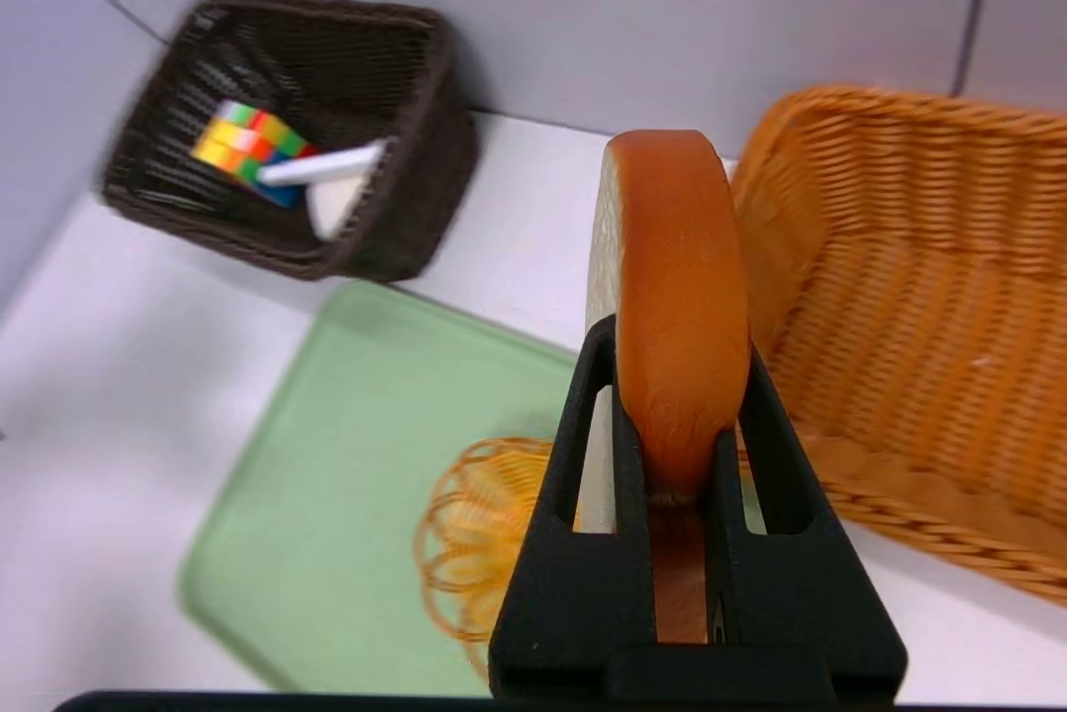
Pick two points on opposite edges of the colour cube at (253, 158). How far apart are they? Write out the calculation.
True span ≈ 5.9 cm
Endpoints: (240, 182), (277, 117)
Span in pixels = √((277 - 240)² + (182 - 117)²) = 75 px
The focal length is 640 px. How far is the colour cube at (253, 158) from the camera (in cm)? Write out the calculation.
Distance = focal length × true span / span in pixels = 640 × 5.9 / 75 = 50.3 cm
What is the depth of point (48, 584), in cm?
51.2
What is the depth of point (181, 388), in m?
0.538
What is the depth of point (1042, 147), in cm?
28.3
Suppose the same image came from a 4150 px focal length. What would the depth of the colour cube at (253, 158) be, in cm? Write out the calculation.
Distance = focal length × true span / span in pixels = 4150 × 5.9 / 75 = 326.5 cm
